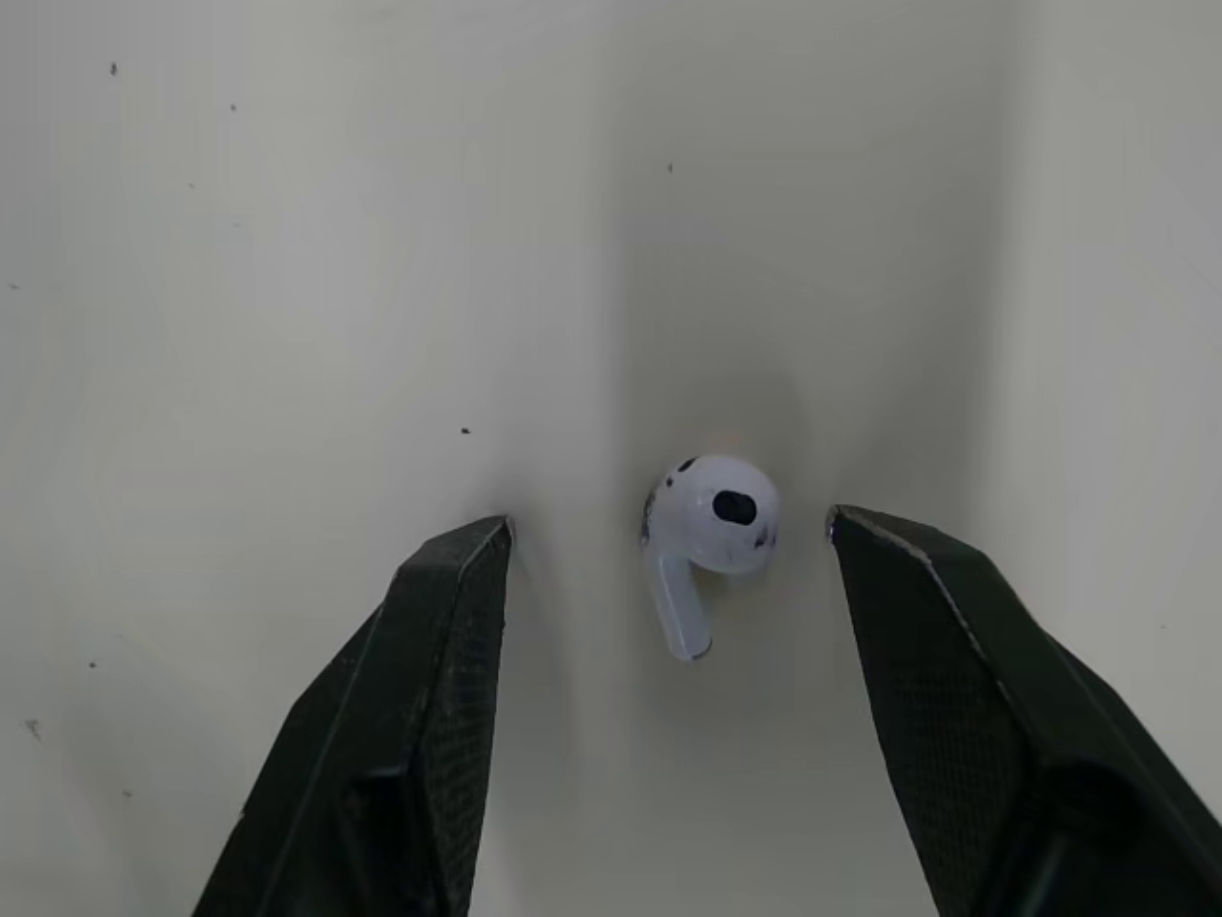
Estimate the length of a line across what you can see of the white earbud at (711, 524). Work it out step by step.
Physical span ≈ 2.3 cm
Opposite edges: (655, 605), (754, 464)
Span in the image = sqrt((754 - 655)^2 + (605 - 464)^2) = 172 px
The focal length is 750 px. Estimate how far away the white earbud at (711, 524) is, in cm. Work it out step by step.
Distance from the camera = focal length * physical span / span in the image = 750 * 2.3 / 172 = 10.0 cm
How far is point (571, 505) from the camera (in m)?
0.10
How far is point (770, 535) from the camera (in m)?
0.10
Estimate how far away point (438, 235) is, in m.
0.09
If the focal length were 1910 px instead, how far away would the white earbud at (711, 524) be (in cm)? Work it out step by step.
Distance from the camera = focal length * physical span / span in the image = 1910 * 2.3 / 172 = 25.5 cm
